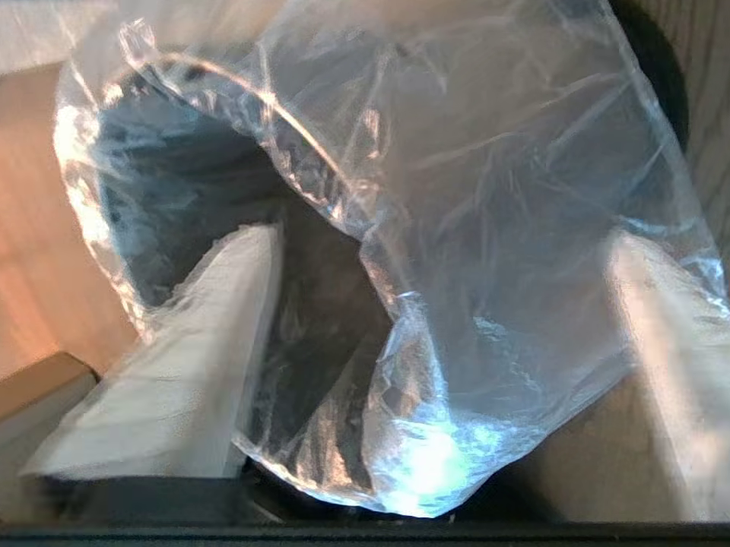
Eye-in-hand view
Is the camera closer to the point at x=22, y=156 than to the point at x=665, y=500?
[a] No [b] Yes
[a]
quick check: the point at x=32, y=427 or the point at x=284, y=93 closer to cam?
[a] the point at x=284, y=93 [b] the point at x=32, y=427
[a]
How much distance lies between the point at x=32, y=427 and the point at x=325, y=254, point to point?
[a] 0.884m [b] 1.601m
[b]
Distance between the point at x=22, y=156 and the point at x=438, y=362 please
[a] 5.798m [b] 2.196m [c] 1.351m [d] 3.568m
[c]
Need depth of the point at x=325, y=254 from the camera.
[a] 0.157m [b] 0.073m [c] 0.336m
[c]
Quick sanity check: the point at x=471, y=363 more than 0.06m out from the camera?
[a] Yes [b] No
[a]
